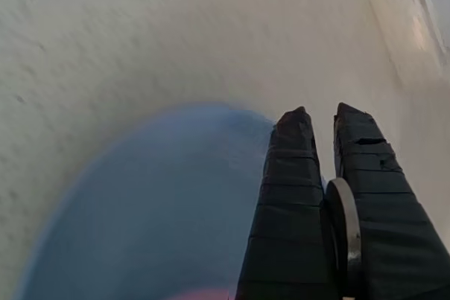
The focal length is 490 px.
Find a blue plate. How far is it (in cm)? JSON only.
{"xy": [142, 241], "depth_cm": 21.8}
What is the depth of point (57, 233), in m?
0.192
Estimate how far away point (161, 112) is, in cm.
23.3
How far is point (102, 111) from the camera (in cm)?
20.9
